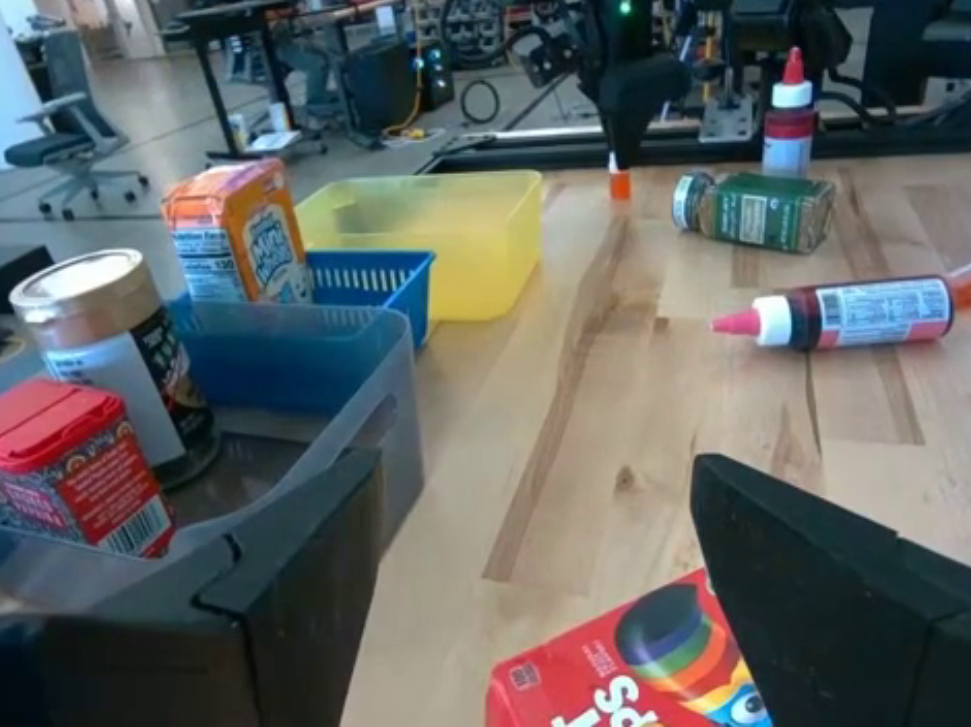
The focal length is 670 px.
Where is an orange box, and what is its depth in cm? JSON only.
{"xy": [228, 209], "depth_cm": 37.0}
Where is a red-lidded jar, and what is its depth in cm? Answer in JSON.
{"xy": [48, 449], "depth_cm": 25.2}
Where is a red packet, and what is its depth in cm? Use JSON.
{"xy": [645, 668], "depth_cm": 19.0}
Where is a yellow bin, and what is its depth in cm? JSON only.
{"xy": [352, 211], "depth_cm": 51.7}
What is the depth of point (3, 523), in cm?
29.9
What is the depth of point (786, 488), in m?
0.090
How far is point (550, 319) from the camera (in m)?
0.463
